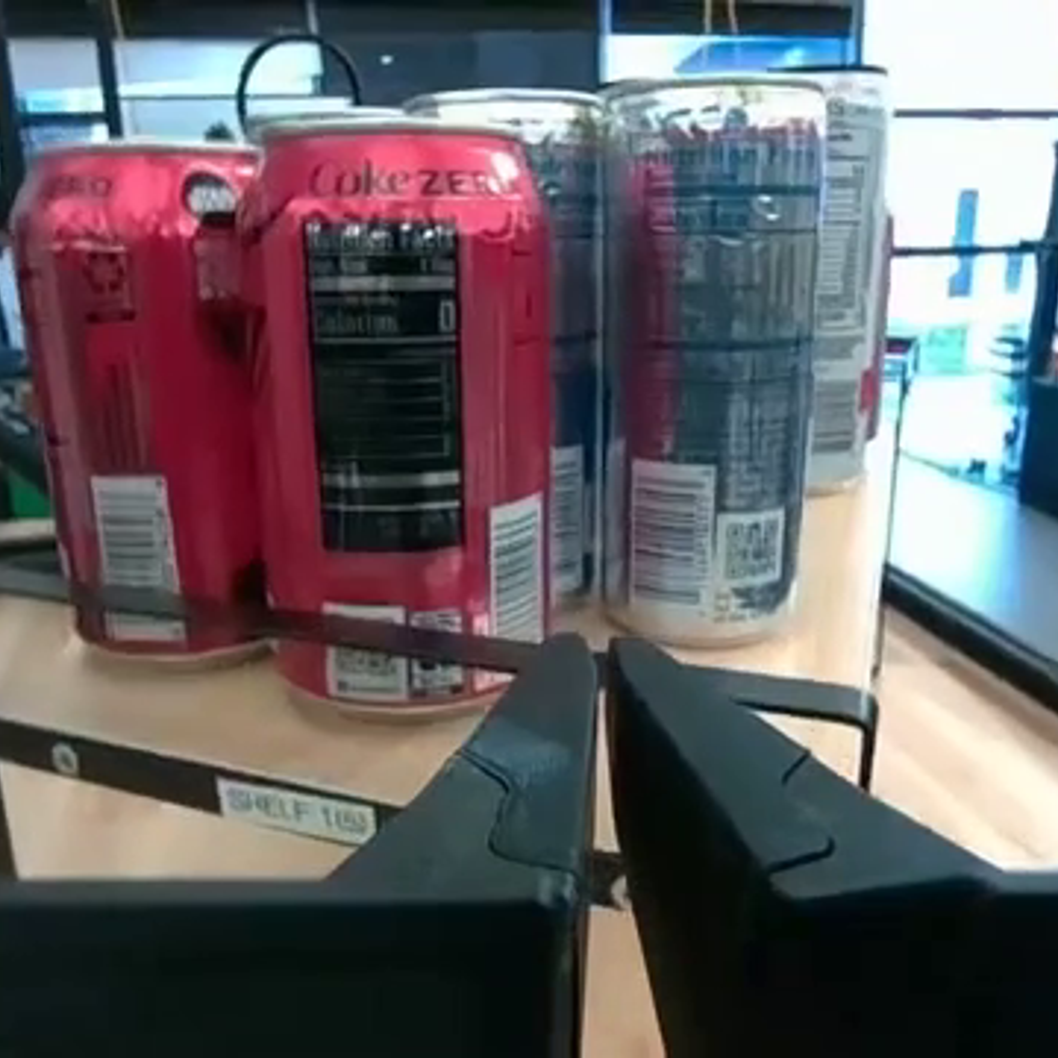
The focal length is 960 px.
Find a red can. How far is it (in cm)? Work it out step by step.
Position in the image: (130, 204)
Edge pixels: (134, 142), (138, 586)
Size in the image = √((138 − 134)² + (586 − 142)²) = 444 px
True size ≈ 9.8 cm
Distance from the camera = focal length × true size / size in the image = 960 × 9.8 / 444 = 21.2 cm
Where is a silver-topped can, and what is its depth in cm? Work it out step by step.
Position in the image: (718, 136)
Edge pixels: (715, 77), (715, 642)
Size in the image = 642 − 77 = 565 px
True size ≈ 13.6 cm
Distance from the camera = focal length × true size / size in the image = 960 × 13.6 / 565 = 23.1 cm
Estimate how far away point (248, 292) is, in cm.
18.9
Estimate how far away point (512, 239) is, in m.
0.189
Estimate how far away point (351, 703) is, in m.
0.206
